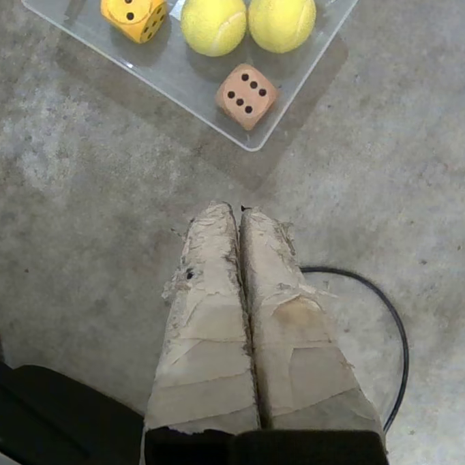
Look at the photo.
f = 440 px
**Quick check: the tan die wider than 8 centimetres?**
no

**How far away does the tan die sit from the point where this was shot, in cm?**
The tan die has a depth from the camera of 43 centimetres.

